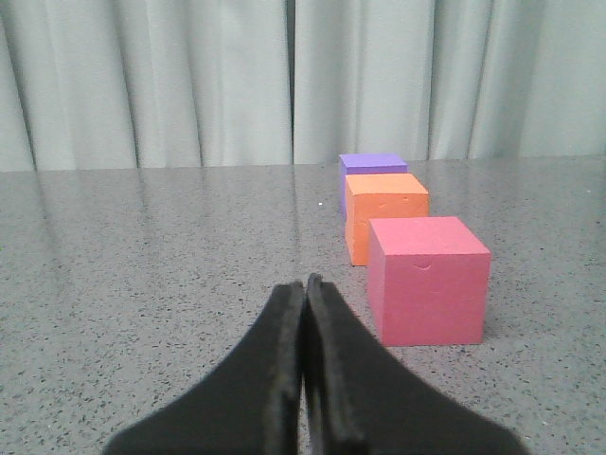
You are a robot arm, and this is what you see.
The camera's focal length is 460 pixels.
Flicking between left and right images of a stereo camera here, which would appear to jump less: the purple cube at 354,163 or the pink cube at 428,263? The purple cube
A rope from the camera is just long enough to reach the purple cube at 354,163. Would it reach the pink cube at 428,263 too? Yes
